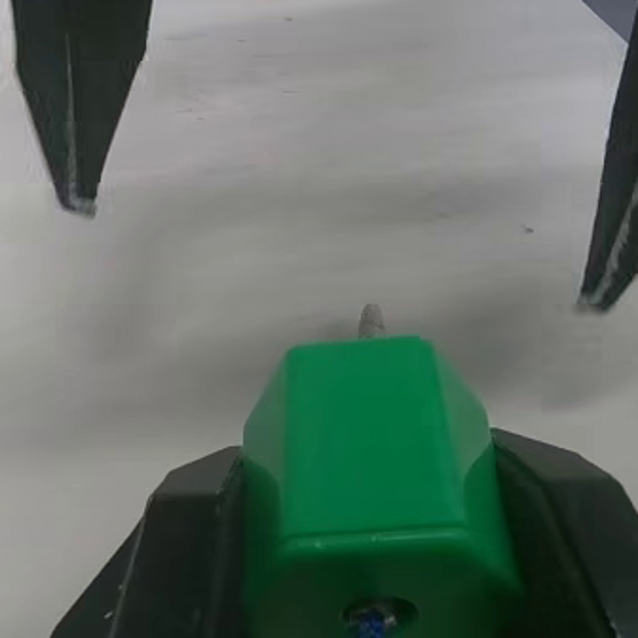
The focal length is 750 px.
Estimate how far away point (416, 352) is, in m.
0.090
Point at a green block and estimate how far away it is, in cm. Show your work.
Pixel: (367, 441)
Endpoints: (247, 513), (499, 501)
Apparent size = √((499 − 247)² + (513 − 501)²) = 252 px
Physical size ≈ 2.7 cm
Depth = focal length × physical size / apparent size = 750 × 2.7 / 252 = 8.0 cm
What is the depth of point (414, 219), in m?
0.150
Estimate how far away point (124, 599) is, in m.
0.066
